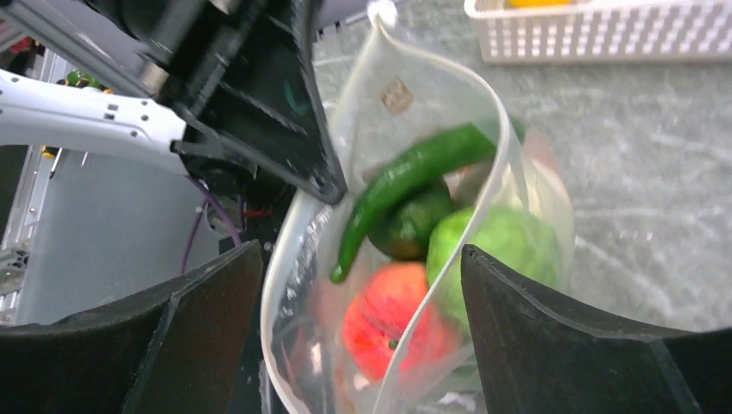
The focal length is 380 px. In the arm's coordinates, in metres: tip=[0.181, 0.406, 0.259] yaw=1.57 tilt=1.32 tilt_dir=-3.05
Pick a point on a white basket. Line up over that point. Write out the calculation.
White basket: pixel (652, 30)
Going straight down, the gripper lands at: (406, 291)
Offset right in the image: about 0.218 m
Offset up in the image: about 0.251 m
Image right, in the arm's axes = (cos(yaw), sin(yaw)) = (cos(1.57), sin(1.57)) = (0.001, 1.000)
Image up, in the arm's axes = (-sin(yaw), cos(yaw)) = (-1.000, 0.001)
Move = offset right * image right + offset up * image up = 0.218 * (0.001, 1.000) + 0.251 * (-1.000, 0.001) = (-0.251, 0.218) m
Target = tip + move = (0.181, 0.406) + (-0.251, 0.218) = (-0.070, 0.624) m
Length of the move = sqrt((-0.251)^2 + 0.218^2) = 0.332 m
Lined up before the move (within 0.02 m)? 0.332 >= 0.02, so no
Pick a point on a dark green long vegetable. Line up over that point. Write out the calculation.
Dark green long vegetable: pixel (458, 147)
Going straight down, the gripper lands at: (406, 291)
Offset right in the image: about 0.039 m
Offset up in the image: about 0.078 m
Image right, in the arm's axes = (cos(yaw), sin(yaw)) = (cos(1.57), sin(1.57)) = (0.001, 1.000)
Image up, in the arm's axes = (-sin(yaw), cos(yaw)) = (-1.000, 0.001)
Move = offset right * image right + offset up * image up = 0.039 * (0.001, 1.000) + 0.078 * (-1.000, 0.001) = (-0.078, 0.039) m
Target = tip + move = (0.181, 0.406) + (-0.078, 0.039) = (0.103, 0.445) m
Length of the move = sqrt((-0.078)^2 + 0.039^2) = 0.087 m
Lined up before the move (within 0.02 m)? 0.087 >= 0.02, so no
